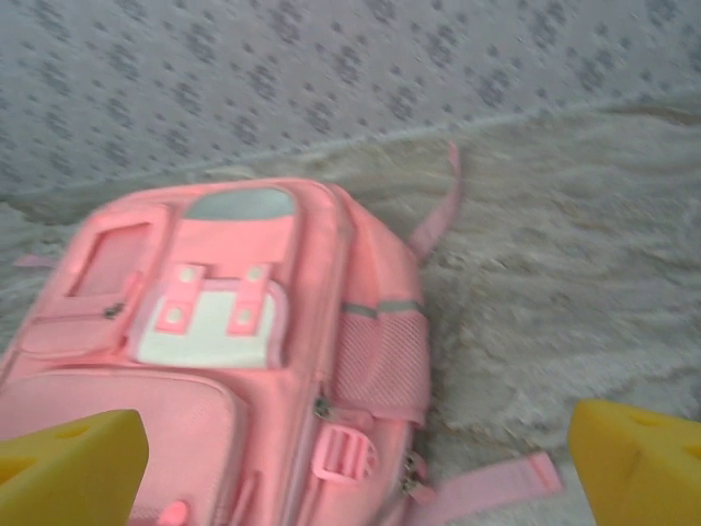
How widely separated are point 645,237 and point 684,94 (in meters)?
0.232

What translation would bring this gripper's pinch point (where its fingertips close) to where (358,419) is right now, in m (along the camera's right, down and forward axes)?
(0.003, 0.068, 0.191)

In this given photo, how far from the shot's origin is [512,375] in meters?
0.344

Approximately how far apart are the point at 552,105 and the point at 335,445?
1.630 feet

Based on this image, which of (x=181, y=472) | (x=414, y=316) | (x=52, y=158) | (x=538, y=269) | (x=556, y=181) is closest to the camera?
(x=181, y=472)

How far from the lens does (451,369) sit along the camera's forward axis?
0.360 m

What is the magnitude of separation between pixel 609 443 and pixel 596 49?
546mm

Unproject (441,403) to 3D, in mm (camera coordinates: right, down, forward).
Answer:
(73, 113, 344)

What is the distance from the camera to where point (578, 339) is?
34.9 centimetres

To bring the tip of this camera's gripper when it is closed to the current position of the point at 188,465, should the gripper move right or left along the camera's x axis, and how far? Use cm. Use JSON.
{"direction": "left", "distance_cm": 9.8}

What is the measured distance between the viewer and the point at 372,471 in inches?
10.58

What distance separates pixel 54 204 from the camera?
707 mm

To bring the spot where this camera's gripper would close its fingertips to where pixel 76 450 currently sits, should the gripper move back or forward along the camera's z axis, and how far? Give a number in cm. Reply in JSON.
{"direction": "back", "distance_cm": 2.1}

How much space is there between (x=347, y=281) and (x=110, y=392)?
0.622ft

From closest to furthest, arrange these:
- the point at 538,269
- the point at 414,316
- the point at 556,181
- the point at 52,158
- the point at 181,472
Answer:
the point at 181,472, the point at 414,316, the point at 538,269, the point at 556,181, the point at 52,158

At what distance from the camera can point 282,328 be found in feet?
0.953

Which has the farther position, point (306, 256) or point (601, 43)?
point (601, 43)

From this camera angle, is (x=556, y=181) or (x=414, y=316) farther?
(x=556, y=181)

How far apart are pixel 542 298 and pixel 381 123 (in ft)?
1.100

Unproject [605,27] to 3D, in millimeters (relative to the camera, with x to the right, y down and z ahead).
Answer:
(281, -261, 469)

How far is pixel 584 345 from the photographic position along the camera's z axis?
0.344m

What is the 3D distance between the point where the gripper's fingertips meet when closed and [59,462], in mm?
55

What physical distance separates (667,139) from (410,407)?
41.2cm

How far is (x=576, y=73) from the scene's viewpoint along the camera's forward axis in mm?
511

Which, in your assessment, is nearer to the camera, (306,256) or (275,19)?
(306,256)

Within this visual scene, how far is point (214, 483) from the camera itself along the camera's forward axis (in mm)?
242

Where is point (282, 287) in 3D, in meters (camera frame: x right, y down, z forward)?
(-0.050, 0.017, 0.306)
